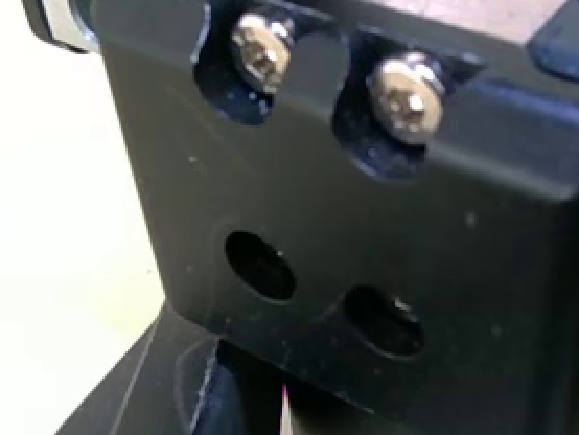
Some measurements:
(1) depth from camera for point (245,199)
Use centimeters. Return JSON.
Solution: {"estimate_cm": 5.5}
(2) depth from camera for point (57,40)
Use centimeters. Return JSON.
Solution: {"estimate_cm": 7.9}
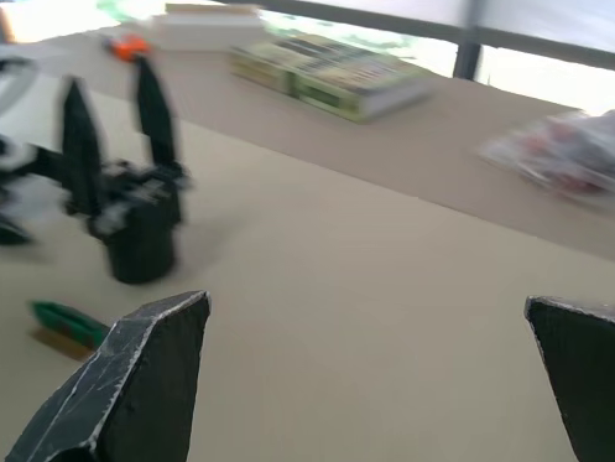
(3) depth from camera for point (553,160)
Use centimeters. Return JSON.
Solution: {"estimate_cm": 47.0}
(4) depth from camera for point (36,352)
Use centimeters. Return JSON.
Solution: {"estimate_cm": 27.9}
